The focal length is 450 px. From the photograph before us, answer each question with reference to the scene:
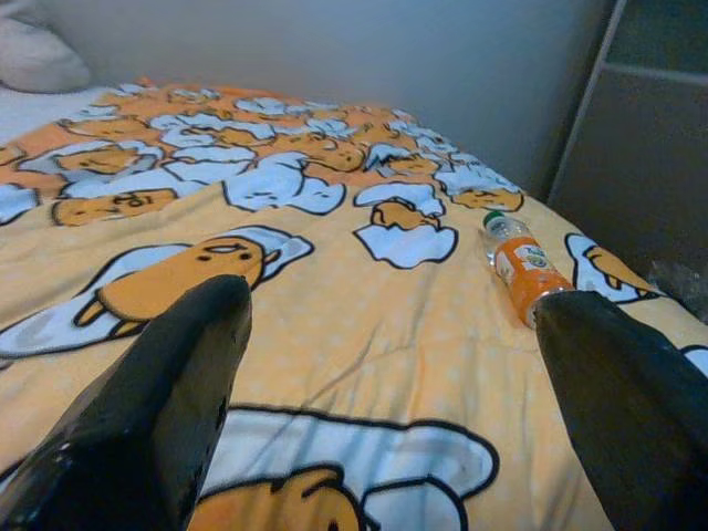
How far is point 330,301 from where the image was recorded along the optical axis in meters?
0.41

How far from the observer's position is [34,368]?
0.951ft

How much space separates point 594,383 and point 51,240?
50.2 cm

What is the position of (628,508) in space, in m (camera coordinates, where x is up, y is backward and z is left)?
(-0.039, -0.071, -0.043)

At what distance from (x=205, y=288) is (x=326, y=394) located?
0.799 ft

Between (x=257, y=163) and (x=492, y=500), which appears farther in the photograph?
(x=257, y=163)

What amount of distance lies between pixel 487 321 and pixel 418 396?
11.7cm

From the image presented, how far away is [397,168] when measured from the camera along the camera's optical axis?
2.556ft

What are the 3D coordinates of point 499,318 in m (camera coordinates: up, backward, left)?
(-0.049, -0.417, -0.130)

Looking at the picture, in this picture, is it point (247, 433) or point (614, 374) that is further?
point (247, 433)

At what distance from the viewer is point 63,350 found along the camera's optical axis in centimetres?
31.5

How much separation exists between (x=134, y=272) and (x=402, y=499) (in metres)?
0.29

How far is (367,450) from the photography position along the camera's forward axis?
303mm

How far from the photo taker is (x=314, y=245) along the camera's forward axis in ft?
1.61

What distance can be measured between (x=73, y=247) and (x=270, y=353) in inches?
9.54

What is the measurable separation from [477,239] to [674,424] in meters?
0.49

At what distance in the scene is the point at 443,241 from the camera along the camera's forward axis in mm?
533

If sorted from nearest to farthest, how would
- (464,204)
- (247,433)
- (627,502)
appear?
(627,502)
(247,433)
(464,204)

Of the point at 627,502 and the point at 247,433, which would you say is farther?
the point at 247,433

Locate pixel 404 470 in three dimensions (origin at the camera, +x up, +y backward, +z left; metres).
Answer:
(-0.139, -0.303, -0.031)

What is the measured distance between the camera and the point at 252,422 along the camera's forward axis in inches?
11.75

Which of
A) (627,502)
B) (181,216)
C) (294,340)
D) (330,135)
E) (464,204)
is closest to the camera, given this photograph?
(627,502)

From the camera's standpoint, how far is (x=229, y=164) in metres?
0.71
